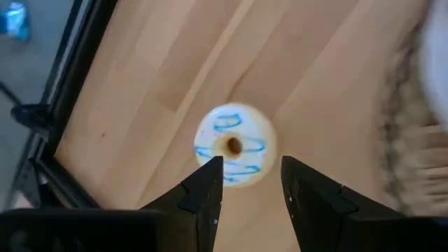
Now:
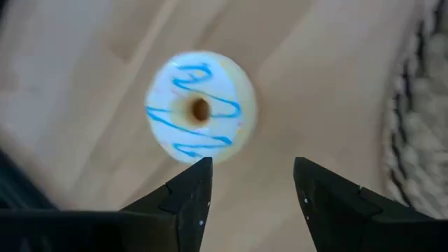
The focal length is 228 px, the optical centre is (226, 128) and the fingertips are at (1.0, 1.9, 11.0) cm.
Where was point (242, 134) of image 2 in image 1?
[267, 163]
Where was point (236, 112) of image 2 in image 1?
[261, 146]
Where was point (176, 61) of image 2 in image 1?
[216, 112]
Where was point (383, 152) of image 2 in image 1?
[379, 171]
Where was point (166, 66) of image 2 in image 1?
[209, 115]
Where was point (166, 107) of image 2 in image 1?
[210, 146]
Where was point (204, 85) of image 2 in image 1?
[236, 128]
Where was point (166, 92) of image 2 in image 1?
[209, 135]
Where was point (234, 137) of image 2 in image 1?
[261, 165]
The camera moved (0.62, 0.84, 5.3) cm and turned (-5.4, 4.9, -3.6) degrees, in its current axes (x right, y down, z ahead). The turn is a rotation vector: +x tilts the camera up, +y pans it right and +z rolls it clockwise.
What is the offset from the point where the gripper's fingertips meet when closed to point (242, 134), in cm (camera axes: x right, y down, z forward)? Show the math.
Match in image 1: (267, 163)
Lens distortion: small
Without the rotation = (267, 163) rotated by (5.4, -4.9, 3.6) degrees = (245, 143)
Disparity in y = 143 - 134 = 9 px, too small to triangulate
Estimated depth ≈ 14.9 cm
Right of the camera = (x - centre x) · depth / focal length = (242 - 226) · 14.9 / 228 = 1.0 cm
Down from the camera = (y - centre y) · depth / focal length = (134 - 128) · 14.9 / 228 = 0.4 cm
Offset = (right, down, depth) - fingertips = (1.0, 0.4, 14.9) - (1.0, 1.9, 11.0) = (0.0, -1.5, 3.9) cm
Between the fingers? no
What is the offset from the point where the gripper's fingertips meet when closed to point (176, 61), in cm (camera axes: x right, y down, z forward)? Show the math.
Match in image 1: (216, 112)
Lens distortion: small
Without the rotation = (216, 112) rotated by (5.4, -4.9, 3.6) degrees = (198, 89)
Disparity in y = 89 - 61 = 28 px
Pixels from centre = 89 - 128 = -39 px
Depth = (focal length · move down - pixels from centre · move ahead) / disparity = (228 · 0.84 - (-39) · 5.3) / 28 = (191.52 - (-206.7)) / 28 = 398.22 / 28 = 14.2 cm
Right of the camera = (x - centre x) · depth / focal length = (176 - 226) · 14.2 / 228 = -3.1 cm
Down from the camera = (y - centre y) · depth / focal length = (61 - 128) · 14.2 / 228 = -4.2 cm
Offset = (right, down, depth) - fingertips = (-3.1, -4.2, 14.2) - (1.0, 1.9, 11.0) = (-4.1, -6.1, 3.2) cm
Between the fingers? no
